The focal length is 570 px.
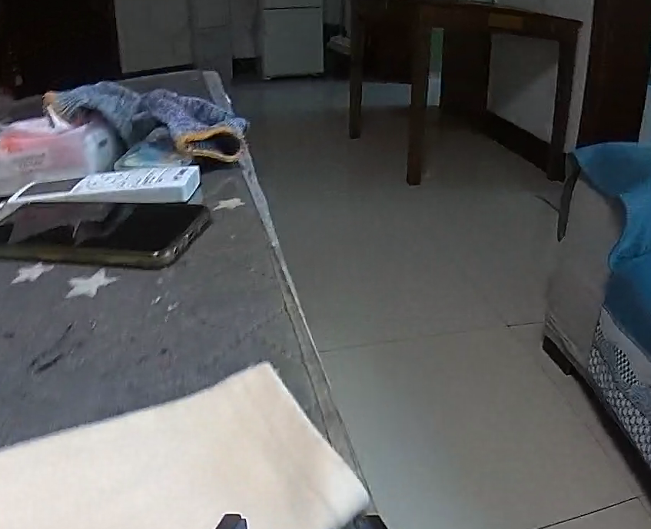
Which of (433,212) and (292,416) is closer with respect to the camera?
(292,416)

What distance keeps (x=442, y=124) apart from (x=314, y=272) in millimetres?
1901

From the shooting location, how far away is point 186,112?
1.634ft

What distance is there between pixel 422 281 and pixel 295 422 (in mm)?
1505

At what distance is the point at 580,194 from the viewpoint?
3.729 feet

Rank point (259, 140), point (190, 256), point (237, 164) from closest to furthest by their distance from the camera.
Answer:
point (190, 256), point (237, 164), point (259, 140)

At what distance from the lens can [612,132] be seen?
2283 millimetres

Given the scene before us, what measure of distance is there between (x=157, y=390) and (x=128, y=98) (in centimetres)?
34.9

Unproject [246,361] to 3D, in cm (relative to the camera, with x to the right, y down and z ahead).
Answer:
(-3.5, 4.3, 25.0)

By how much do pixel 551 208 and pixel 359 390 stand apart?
140.0cm

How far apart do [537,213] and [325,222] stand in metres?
0.85

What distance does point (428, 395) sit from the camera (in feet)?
4.04

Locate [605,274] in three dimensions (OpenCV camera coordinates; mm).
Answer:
(568, -4, 1070)

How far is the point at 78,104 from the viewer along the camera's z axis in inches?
17.55

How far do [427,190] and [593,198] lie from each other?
1257mm

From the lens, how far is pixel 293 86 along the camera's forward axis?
14.003ft

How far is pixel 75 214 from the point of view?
38.5cm

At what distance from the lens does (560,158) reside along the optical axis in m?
2.50

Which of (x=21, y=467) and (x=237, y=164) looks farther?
(x=237, y=164)

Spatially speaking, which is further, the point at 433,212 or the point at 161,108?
the point at 433,212

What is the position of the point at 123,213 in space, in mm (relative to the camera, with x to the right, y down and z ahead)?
(-139, -39, 380)

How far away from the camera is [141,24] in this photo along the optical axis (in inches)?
172.08

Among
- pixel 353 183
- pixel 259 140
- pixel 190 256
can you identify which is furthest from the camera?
pixel 259 140
